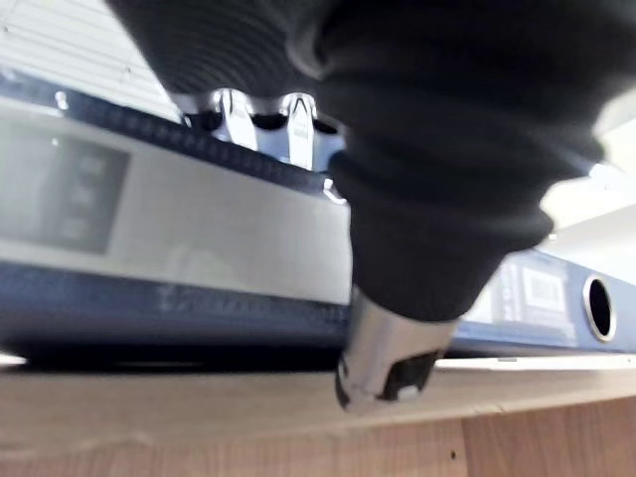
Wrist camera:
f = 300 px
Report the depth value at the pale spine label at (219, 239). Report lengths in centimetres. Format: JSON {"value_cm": 8.3}
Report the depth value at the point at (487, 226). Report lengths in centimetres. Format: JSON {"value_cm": 5.8}
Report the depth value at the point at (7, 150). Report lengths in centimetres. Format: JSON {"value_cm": 6.9}
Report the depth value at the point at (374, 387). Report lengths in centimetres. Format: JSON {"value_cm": 8.4}
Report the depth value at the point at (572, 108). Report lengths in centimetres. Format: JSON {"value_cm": 4.7}
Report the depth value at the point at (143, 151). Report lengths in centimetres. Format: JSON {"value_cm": 7.7}
